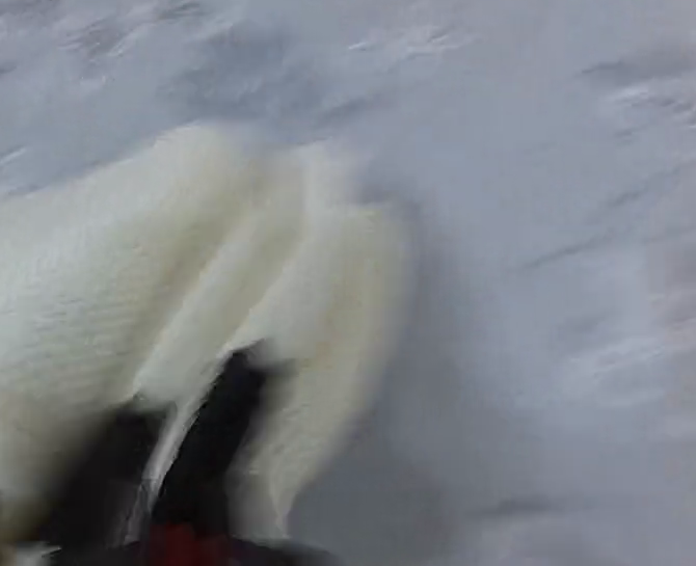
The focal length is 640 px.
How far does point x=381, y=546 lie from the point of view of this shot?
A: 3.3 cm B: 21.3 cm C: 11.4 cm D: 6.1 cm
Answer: B
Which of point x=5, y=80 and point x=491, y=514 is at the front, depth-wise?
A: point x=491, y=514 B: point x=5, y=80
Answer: A
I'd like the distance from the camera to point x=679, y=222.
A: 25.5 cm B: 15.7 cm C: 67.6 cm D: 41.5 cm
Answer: A
